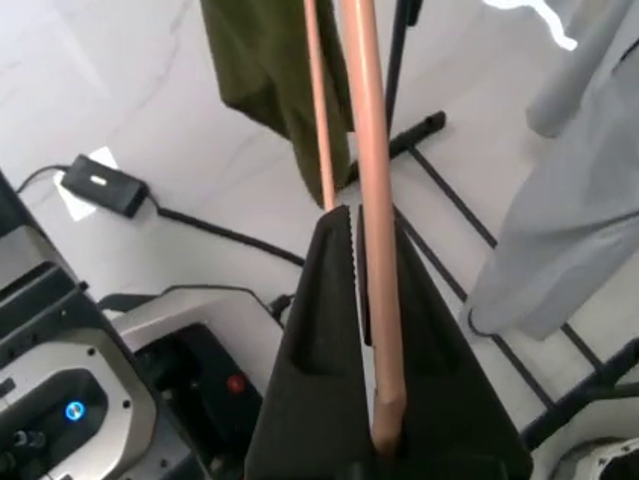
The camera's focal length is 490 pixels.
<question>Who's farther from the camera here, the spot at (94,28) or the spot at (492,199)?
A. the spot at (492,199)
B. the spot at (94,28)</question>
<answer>B. the spot at (94,28)</answer>
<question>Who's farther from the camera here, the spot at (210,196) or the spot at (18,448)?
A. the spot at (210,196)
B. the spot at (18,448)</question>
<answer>A. the spot at (210,196)</answer>
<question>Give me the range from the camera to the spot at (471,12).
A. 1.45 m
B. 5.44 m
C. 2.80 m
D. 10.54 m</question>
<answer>A. 1.45 m</answer>
